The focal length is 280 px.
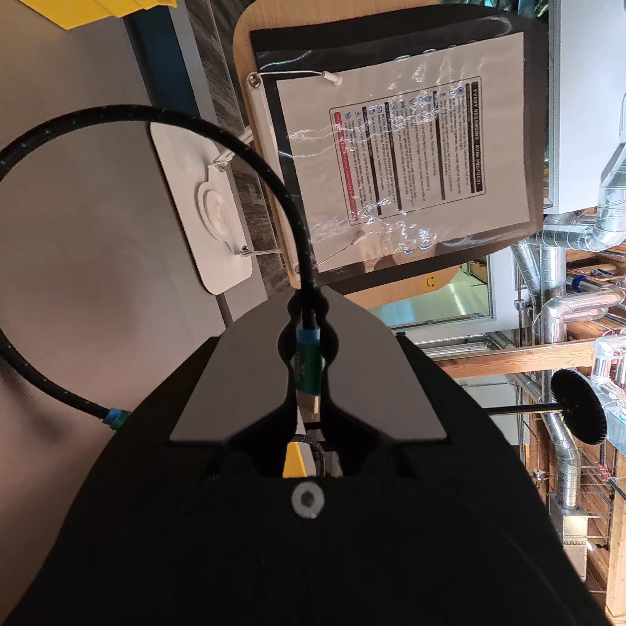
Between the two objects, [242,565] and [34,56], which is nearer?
[242,565]

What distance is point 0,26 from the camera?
18.9 centimetres

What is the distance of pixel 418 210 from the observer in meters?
0.342

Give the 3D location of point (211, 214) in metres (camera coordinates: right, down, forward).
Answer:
(-0.143, -0.142, 0.392)

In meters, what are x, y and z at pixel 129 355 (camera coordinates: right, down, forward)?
(-0.165, 0.037, 0.252)

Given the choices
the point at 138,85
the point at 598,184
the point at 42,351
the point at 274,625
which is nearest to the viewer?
the point at 274,625

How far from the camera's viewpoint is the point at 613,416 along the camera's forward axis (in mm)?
2350

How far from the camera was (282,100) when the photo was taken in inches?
11.21

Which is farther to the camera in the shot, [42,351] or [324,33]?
[324,33]

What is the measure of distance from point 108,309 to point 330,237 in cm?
23.6

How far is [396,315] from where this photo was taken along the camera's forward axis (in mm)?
4520

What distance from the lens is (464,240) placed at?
0.357m

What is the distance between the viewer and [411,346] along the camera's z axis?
9.2cm

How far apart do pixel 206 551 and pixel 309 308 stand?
0.322 ft

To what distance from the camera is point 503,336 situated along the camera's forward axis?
4080 mm

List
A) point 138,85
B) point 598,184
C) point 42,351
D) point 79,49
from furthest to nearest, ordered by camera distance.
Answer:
point 598,184 → point 138,85 → point 79,49 → point 42,351

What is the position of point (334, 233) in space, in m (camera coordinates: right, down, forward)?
(0.027, -0.098, 0.333)

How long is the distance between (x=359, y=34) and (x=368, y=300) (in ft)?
0.949

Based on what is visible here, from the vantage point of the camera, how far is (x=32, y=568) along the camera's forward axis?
17.1cm

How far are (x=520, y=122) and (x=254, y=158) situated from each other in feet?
1.249

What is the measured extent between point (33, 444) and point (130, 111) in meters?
0.206

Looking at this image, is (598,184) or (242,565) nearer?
(242,565)

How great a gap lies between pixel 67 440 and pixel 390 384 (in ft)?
0.777
